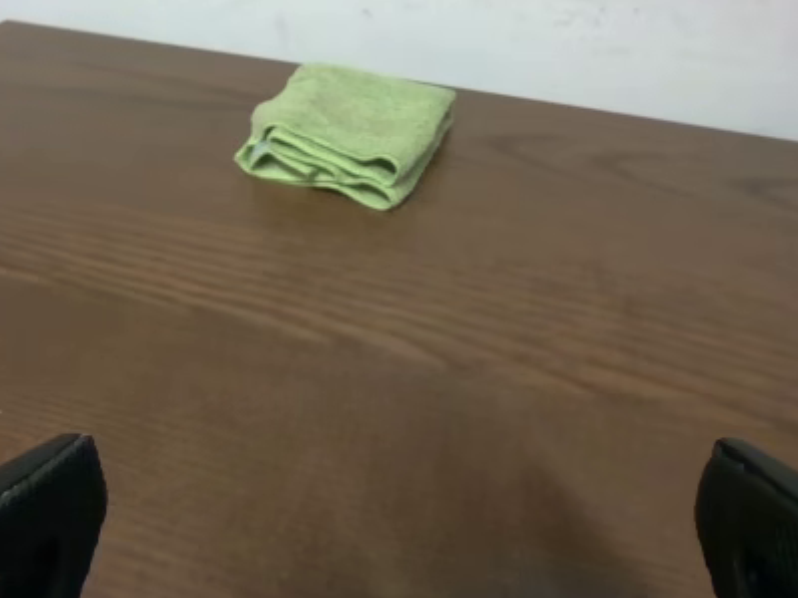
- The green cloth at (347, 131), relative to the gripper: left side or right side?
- Left, I think.
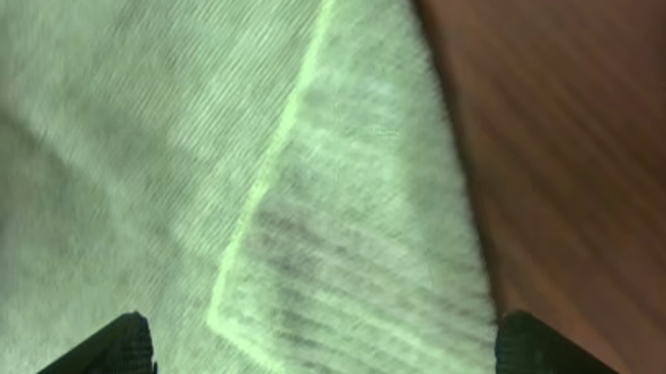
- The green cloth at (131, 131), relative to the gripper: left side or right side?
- Left, I think.
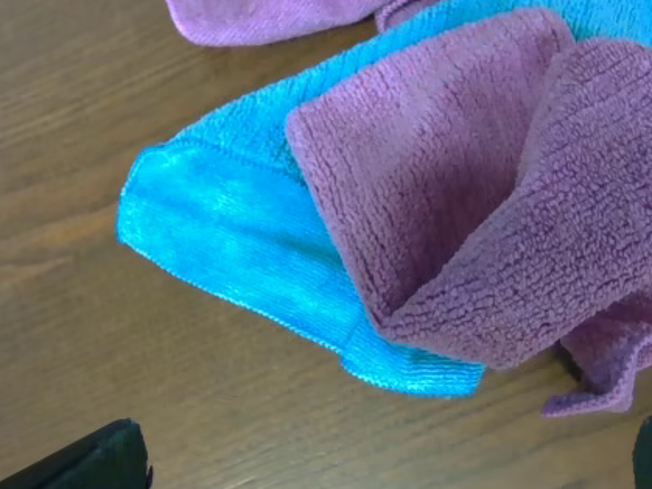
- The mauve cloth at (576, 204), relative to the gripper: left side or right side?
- Right, I think.
